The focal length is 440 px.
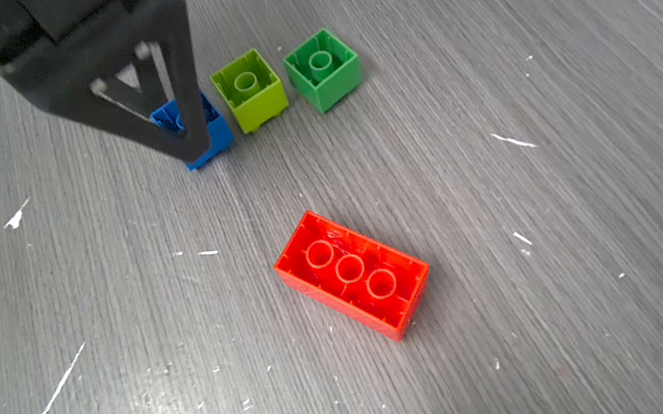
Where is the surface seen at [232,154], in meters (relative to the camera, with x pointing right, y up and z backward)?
(-0.057, 0.027, -0.270)

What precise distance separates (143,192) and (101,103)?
8.6 cm

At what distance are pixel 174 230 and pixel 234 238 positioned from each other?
0.119 ft

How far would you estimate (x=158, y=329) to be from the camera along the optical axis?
0.745ft

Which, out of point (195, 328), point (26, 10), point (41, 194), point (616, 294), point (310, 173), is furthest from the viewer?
point (41, 194)

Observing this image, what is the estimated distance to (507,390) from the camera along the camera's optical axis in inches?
7.07

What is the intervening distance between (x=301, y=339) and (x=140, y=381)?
3.19 inches

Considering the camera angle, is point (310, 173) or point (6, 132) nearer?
point (310, 173)

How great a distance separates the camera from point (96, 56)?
0.591ft

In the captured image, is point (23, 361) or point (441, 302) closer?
point (441, 302)

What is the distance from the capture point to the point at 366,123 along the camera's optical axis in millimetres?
261

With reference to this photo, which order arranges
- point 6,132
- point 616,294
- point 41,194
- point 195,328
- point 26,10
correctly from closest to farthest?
point 26,10, point 616,294, point 195,328, point 41,194, point 6,132

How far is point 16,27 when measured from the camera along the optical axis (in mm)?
167

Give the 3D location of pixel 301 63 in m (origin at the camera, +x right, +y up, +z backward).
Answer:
(-0.017, 0.077, -0.270)

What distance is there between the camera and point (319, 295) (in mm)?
197

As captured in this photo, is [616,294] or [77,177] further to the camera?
[77,177]

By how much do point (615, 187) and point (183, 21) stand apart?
0.698 ft

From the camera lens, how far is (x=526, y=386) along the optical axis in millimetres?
179

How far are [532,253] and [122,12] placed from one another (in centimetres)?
19.9

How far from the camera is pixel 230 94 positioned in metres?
0.276

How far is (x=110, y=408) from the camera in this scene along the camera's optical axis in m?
0.213

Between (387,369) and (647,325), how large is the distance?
11.6cm

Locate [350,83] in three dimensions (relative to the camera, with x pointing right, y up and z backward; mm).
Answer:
(12, 66, -263)
